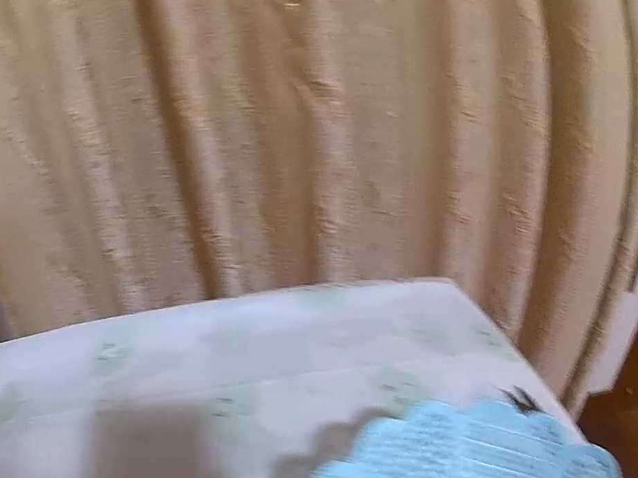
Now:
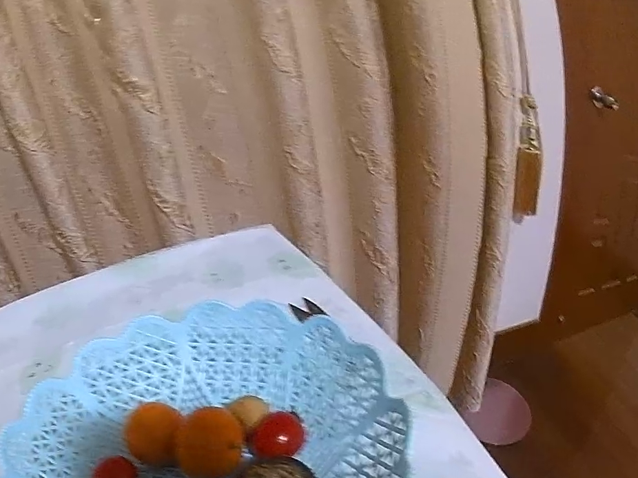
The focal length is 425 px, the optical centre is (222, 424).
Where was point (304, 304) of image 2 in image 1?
[517, 393]
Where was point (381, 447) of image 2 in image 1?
out of view
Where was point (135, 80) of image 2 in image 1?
[329, 83]
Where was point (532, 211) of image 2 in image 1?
[633, 288]
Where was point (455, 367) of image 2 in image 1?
hidden
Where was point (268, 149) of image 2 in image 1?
[426, 186]
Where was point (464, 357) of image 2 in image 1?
hidden
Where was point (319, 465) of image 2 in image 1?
out of view
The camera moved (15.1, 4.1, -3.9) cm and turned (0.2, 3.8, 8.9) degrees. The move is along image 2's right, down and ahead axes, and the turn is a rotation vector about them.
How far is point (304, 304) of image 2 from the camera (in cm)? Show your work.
Same point in image 1: (517, 393)
Lens distortion: too large to triangulate
Depth ≈ 34.4 cm
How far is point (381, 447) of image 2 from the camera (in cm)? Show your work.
Same point in image 1: out of view, so can't triangulate
Depth ≈ 18.5 cm
